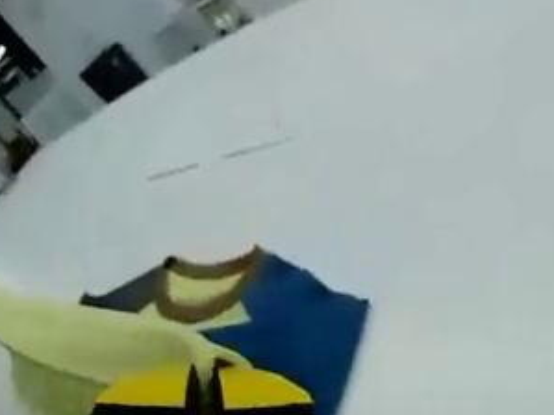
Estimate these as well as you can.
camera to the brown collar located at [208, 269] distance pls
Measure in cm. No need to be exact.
Somewhere near 37 cm.
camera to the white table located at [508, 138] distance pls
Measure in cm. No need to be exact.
Somewhere near 28 cm.
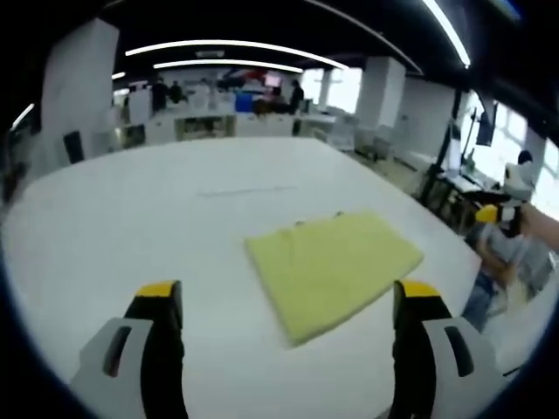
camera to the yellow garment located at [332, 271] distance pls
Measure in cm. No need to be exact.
Somewhere near 31 cm.
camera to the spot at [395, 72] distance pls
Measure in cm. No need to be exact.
Somewhere near 285 cm.
